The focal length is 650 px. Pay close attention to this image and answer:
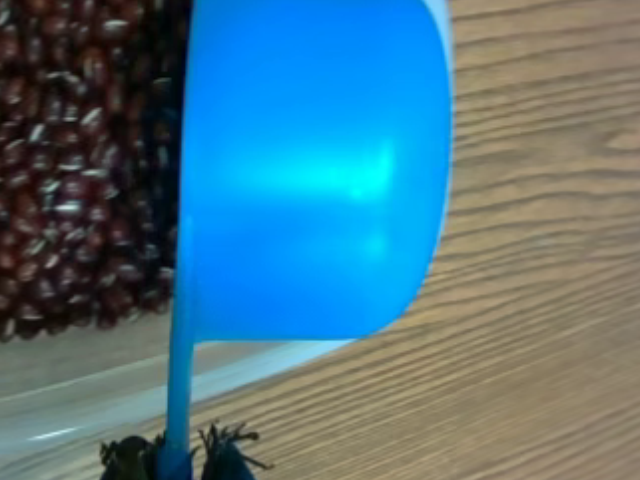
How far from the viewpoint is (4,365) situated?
201 mm

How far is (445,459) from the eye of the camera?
0.340 m

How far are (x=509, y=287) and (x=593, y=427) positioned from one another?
129 millimetres

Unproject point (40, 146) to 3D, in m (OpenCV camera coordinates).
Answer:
(-0.066, -0.022, 0.144)

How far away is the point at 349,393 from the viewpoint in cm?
29.2

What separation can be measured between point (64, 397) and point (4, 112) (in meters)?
0.116

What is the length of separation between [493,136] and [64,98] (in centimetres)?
20.2

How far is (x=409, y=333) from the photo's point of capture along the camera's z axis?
0.302m

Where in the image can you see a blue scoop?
[312, 160]

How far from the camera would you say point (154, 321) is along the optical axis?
22.9 cm

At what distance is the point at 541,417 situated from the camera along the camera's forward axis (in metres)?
0.373

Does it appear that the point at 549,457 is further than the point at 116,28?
Yes

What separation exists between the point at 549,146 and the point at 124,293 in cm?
22.4

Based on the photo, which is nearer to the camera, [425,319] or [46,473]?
[46,473]

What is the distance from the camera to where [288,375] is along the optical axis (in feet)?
0.887

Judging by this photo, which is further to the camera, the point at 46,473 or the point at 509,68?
the point at 509,68

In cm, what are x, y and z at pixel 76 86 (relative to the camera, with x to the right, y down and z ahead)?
(-5.7, -3.6, 14.5)

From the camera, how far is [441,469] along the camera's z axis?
1.117ft
